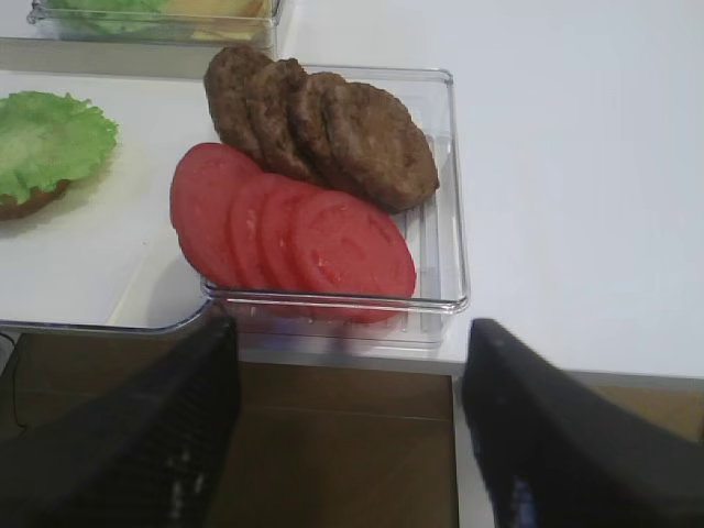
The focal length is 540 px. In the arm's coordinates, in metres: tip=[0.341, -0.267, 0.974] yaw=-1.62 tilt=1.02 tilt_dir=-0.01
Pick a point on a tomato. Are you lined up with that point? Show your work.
Tomato: pixel (211, 173)
Where the gripper would land if lowered vertically: (374, 507)
Offset right in the image: about -0.078 m
Offset up in the image: about 0.145 m
Image right, in the arm's axes = (cos(yaw), sin(yaw)) = (cos(-1.62), sin(-1.62)) = (-0.049, -0.999)
Image up, in the arm's axes = (-sin(yaw), cos(yaw)) = (0.999, -0.049)
Move = offset right * image right + offset up * image up = -0.078 * (-0.049, -0.999) + 0.145 * (0.999, -0.049) = (0.149, 0.071) m
Goal = tip + move = (0.341, -0.267) + (0.149, 0.071) = (0.490, -0.196) m
Length of the move = sqrt(0.149^2 + 0.071^2) = 0.165 m
Lined up (within 0.02 m)? 0.165 >= 0.02, so no
